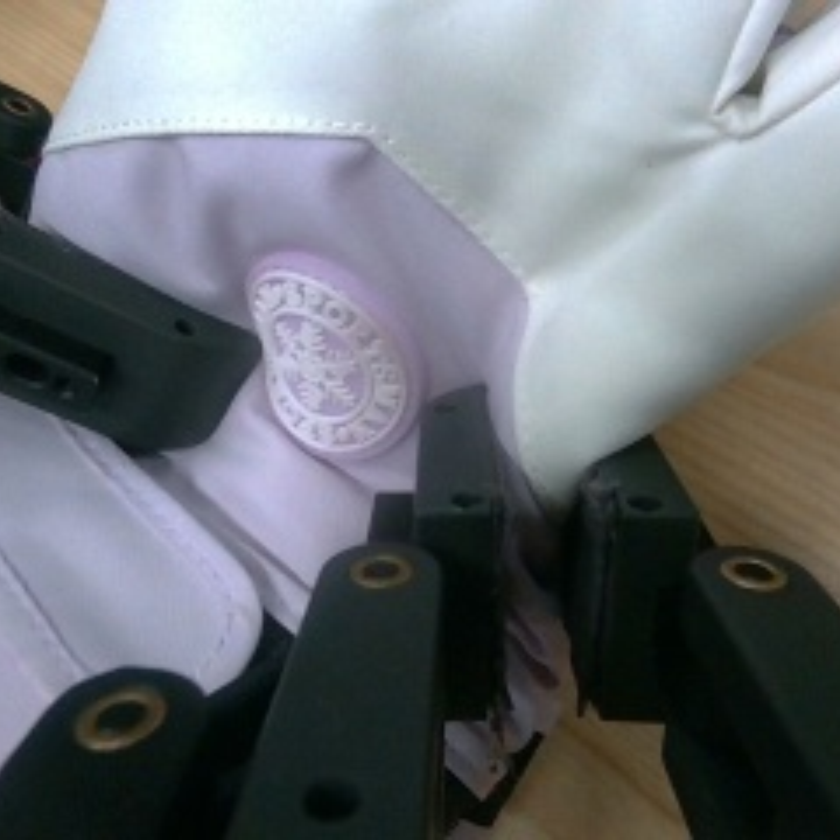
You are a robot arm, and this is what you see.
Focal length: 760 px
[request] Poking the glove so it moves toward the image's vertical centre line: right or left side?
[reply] right
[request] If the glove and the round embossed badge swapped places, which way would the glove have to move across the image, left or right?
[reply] left
